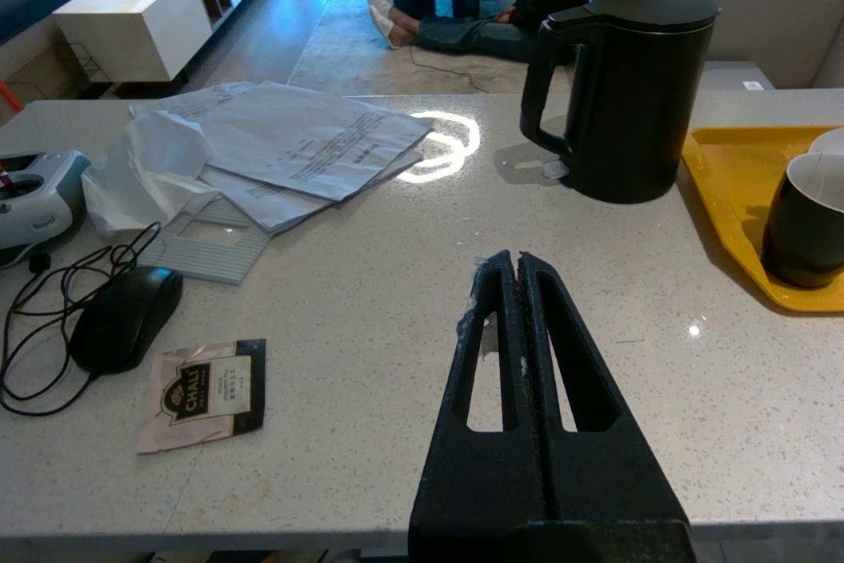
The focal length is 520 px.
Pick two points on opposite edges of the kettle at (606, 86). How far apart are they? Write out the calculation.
Physical size ~ 16.8 cm
Opposite edges: (529, 66), (691, 108)
Size in the image = sqrt((691 - 529)**2 + (108 - 66)**2) = 167 px
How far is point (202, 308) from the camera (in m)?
0.472
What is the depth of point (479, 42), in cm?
267.4
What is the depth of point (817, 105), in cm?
70.7
